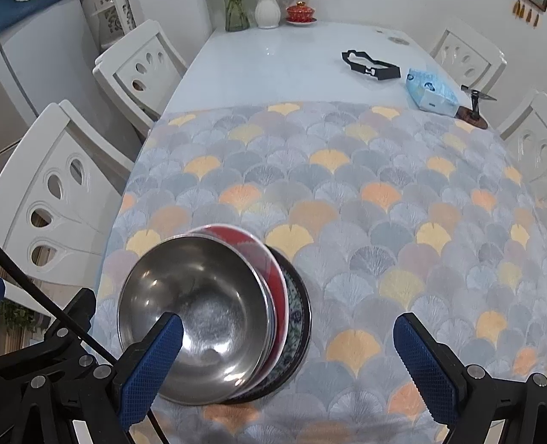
The camera is separated from the point at (131, 173) by thirty-nine centimetres.
Judging by eye, the point at (343, 297) is twenty-seven centimetres from the camera.
The estimated depth of the point at (369, 43) from the camera is sixty-nine centimetres.
